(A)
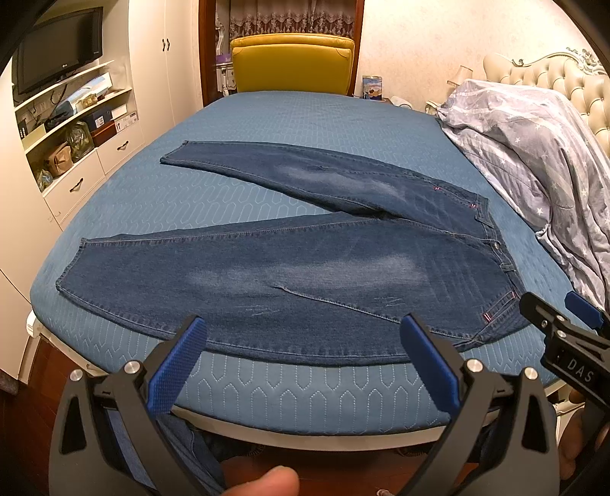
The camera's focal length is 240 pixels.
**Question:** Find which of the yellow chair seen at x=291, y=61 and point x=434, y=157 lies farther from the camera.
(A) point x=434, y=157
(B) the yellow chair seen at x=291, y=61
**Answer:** B

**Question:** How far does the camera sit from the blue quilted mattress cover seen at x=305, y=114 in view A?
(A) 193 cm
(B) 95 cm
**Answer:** B

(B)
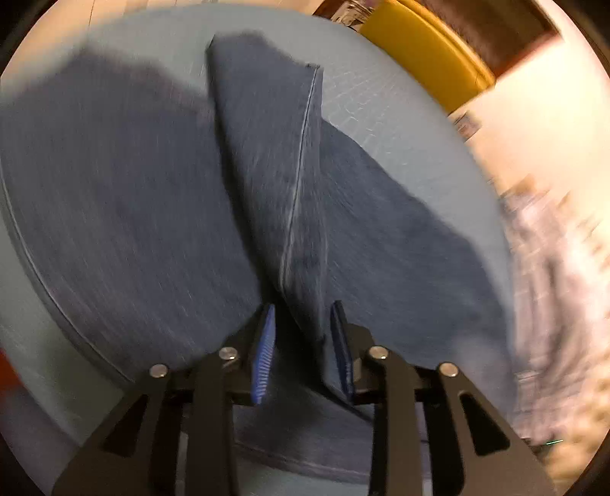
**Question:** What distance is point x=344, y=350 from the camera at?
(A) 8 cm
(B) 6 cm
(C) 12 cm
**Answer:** A

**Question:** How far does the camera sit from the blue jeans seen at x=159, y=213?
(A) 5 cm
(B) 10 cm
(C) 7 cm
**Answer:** B

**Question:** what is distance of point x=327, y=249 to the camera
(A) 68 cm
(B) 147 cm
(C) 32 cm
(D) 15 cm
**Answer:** D

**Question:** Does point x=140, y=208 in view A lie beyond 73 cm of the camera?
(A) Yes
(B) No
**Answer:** B

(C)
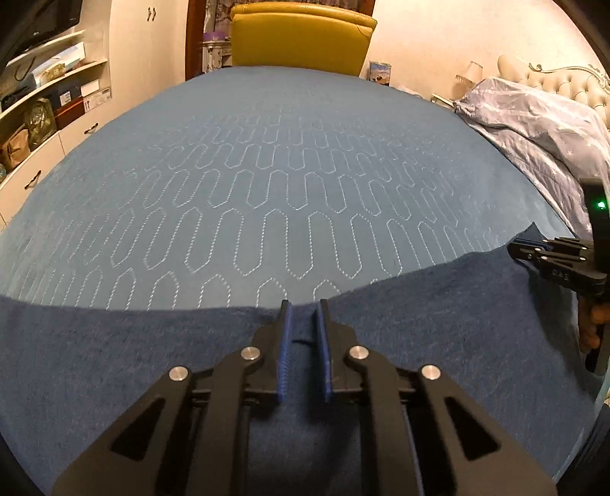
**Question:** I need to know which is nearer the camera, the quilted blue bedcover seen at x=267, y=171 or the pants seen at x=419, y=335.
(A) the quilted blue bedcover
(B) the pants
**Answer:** B

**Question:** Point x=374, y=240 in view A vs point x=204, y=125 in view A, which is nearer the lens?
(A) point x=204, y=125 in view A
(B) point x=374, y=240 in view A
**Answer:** B

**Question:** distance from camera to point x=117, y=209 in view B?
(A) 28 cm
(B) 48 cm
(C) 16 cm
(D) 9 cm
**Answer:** D

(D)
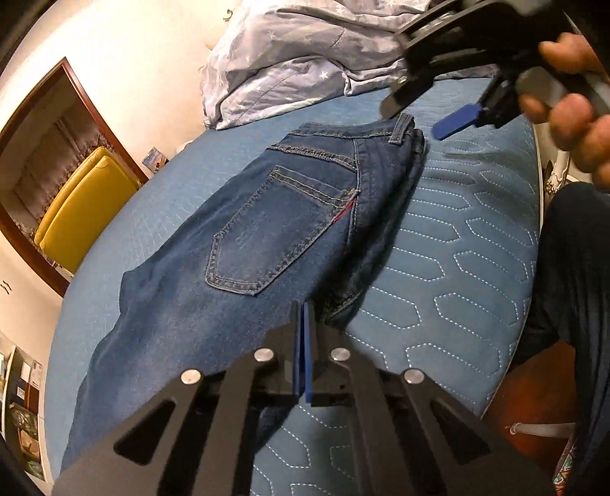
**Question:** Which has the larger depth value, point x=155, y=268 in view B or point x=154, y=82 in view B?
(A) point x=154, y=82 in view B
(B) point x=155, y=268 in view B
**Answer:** A

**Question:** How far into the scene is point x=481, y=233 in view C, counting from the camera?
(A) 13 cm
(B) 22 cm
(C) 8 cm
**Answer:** B

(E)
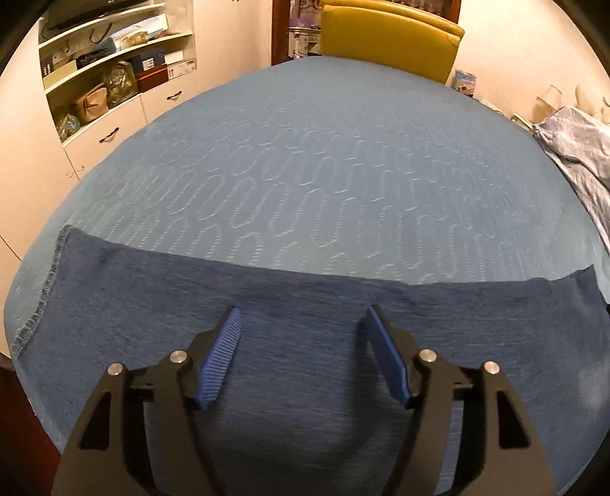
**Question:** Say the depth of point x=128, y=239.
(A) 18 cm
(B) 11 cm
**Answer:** A

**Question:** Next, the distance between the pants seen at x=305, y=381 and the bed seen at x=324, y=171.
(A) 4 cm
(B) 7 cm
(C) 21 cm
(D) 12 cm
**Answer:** C

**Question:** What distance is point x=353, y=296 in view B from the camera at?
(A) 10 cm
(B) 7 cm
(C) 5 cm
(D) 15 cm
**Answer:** D

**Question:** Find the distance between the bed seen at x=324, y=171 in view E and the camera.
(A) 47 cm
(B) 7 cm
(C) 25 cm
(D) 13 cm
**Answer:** C

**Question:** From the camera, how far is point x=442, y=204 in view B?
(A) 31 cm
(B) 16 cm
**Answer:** A

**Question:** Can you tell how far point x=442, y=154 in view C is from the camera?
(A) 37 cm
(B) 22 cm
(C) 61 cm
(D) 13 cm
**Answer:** A

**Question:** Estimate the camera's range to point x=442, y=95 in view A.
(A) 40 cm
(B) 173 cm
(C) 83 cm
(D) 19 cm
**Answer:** B

